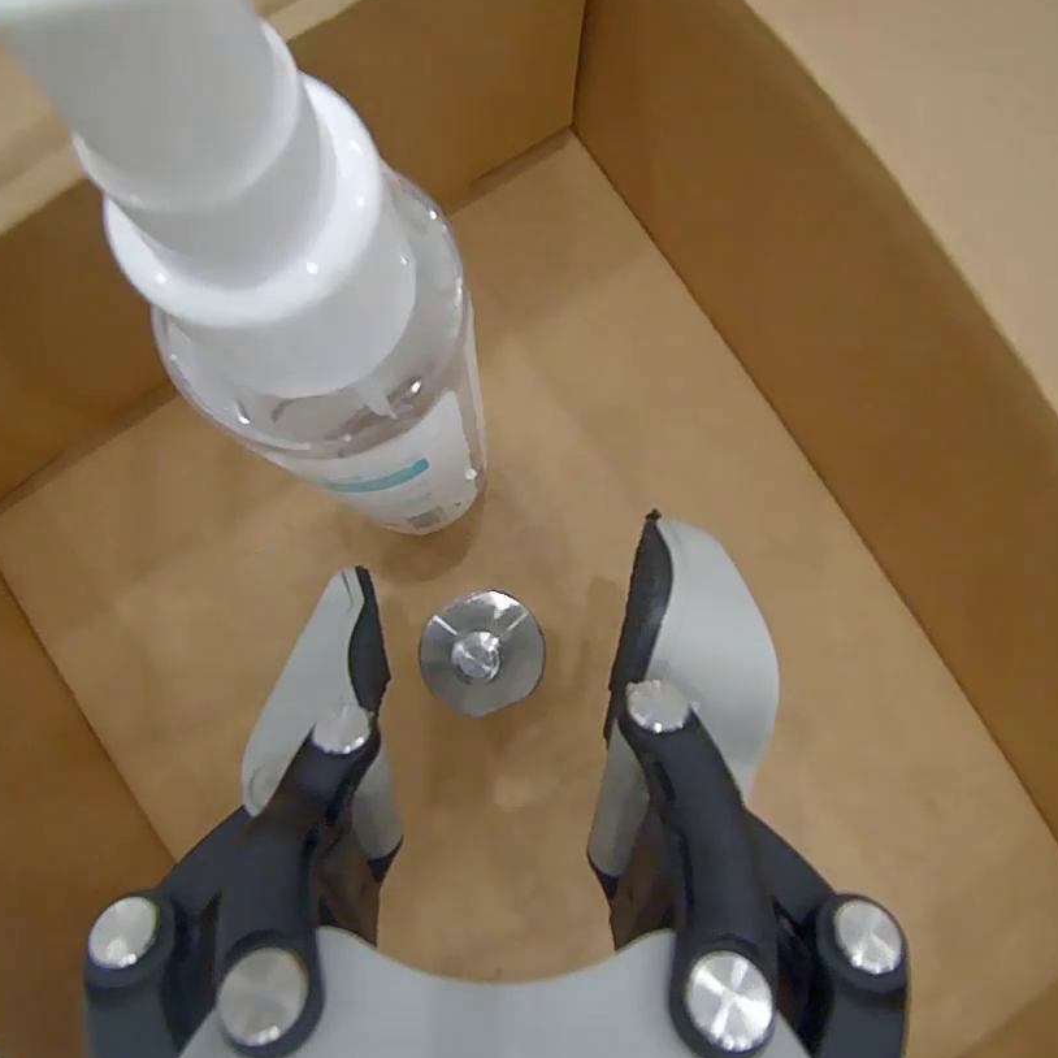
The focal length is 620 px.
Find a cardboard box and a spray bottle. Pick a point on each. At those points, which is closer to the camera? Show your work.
Cardboard box: pixel (887, 430), depth ~ 14.0 cm
Spray bottle: pixel (338, 387), depth ~ 7.2 cm
Depths: 7.2 < 14.0
Closer: spray bottle
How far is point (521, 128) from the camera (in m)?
0.163
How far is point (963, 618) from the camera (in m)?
0.152
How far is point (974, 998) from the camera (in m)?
0.163
